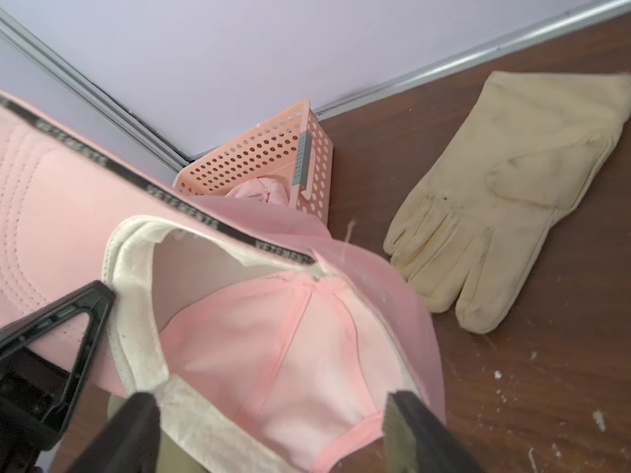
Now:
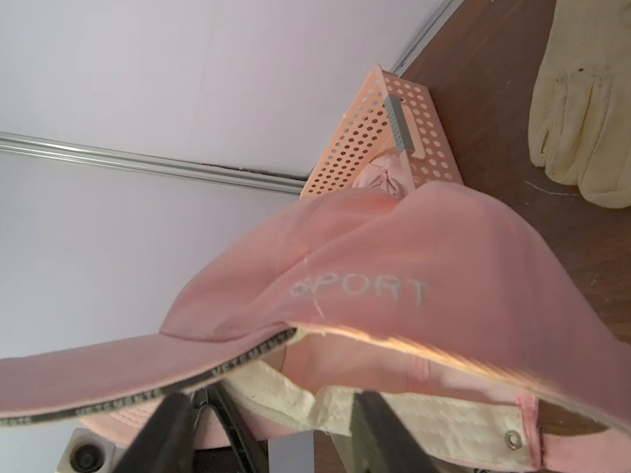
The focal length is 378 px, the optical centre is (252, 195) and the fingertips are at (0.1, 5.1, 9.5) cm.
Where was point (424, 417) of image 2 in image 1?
[236, 449]
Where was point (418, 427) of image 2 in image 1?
[227, 454]
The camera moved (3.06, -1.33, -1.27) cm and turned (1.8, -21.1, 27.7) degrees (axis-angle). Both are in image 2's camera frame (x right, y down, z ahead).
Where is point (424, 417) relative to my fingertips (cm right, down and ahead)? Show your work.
In image 1: (236, 449)
Lens distortion: small, but non-square pixels can throw off triangulation
Depth ≈ 21.9 cm
Right of the camera ≈ 10.0 cm
Down from the camera ≈ 12.0 cm
From the fingertips = (right, down, depth) - fingertips = (10.0, 12.0, 21.9) - (0.1, 5.1, 9.5) = (9.9, 6.9, 12.4) cm
Would the fingertips close on that exact spot? no
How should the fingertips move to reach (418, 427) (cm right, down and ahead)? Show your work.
In image 1: (227, 454)
Lens distortion: small, but non-square pixels can throw off triangulation
Depth ≈ 21.9 cm
Right of the camera ≈ 9.6 cm
Down from the camera ≈ 12.6 cm
From the fingertips = (right, down, depth) - fingertips = (9.6, 12.6, 21.9) - (0.1, 5.1, 9.5) = (9.5, 7.5, 12.4) cm
Would the fingertips close on that exact spot? no
